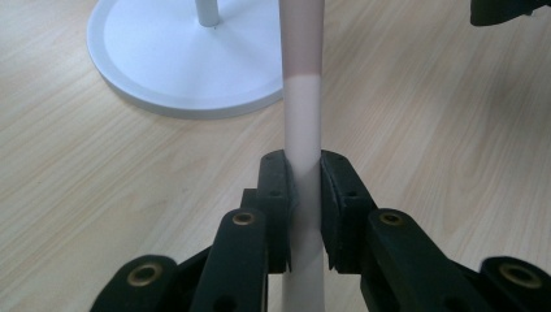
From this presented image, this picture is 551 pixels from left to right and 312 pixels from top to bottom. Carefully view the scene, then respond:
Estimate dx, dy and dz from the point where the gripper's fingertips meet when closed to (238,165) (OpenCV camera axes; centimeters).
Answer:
(-3.7, -0.1, 9.1)

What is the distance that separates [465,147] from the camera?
0.225 metres

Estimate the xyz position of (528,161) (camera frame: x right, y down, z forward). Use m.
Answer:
(0.200, 0.004, 0.222)

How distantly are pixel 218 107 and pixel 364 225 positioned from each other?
0.164 metres

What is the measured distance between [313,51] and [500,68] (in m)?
0.279

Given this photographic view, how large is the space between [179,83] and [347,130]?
0.453ft

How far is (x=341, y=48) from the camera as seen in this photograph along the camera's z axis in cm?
26.9

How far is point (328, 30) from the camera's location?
0.279m

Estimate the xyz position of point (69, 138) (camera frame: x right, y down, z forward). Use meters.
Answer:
(-0.152, -0.013, 0.206)

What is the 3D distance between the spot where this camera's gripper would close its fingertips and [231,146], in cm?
10.8

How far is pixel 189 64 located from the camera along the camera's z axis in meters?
0.233

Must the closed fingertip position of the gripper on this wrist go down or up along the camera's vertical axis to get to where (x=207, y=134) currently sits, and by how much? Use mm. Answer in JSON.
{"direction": "up", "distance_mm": 24}

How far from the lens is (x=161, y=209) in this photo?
0.186m

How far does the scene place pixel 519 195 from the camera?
0.207 meters

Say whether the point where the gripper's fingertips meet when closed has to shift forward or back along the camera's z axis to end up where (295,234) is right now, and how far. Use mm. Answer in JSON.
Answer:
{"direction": "back", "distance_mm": 22}

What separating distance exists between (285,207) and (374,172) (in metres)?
0.154

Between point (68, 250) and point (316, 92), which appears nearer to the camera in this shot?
point (316, 92)

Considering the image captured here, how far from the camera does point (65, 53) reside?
0.799ft

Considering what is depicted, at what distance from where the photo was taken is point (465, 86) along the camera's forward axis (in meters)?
0.256

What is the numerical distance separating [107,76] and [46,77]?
58 millimetres

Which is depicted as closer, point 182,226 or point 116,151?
point 182,226

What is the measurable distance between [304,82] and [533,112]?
0.887 ft

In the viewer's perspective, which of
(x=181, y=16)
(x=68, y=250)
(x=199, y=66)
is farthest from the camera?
(x=181, y=16)

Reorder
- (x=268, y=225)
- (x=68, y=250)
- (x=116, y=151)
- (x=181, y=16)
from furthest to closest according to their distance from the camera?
(x=181, y=16) → (x=116, y=151) → (x=68, y=250) → (x=268, y=225)

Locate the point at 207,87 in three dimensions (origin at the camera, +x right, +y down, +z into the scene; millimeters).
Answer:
(-54, -54, 222)

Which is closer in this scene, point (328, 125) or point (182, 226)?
point (182, 226)

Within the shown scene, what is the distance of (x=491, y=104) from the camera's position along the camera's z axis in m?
0.247
